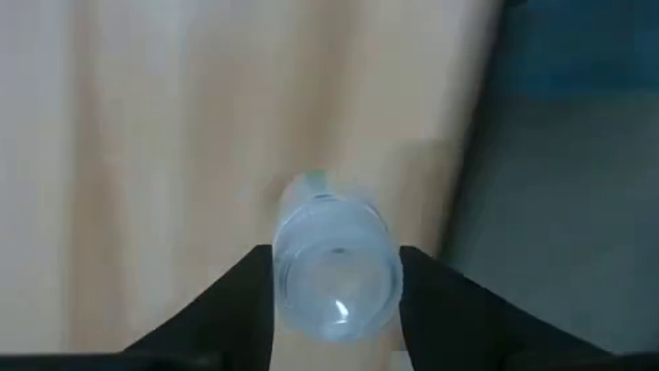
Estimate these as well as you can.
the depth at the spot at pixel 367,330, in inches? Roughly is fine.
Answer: Approx. 4 inches.
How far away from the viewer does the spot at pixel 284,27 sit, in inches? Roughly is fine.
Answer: Approx. 7 inches.
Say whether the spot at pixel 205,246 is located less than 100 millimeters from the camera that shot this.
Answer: Nope.
